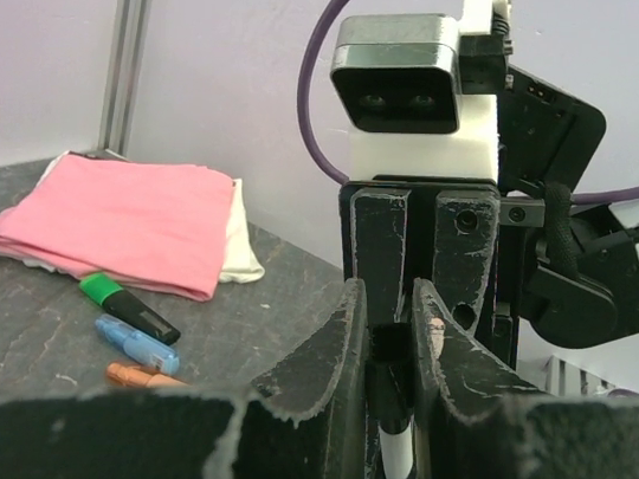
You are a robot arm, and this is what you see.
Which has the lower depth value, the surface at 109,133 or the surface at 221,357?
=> the surface at 221,357
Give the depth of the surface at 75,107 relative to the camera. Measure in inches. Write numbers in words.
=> thirty inches
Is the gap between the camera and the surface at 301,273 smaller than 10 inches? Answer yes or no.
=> no
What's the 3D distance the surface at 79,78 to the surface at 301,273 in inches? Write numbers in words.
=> seventeen inches
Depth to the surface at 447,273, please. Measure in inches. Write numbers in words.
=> seven inches
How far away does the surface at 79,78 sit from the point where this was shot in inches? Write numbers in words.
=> twenty-nine inches
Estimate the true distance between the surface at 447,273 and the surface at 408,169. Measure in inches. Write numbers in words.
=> two inches
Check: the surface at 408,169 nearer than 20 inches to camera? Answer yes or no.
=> yes
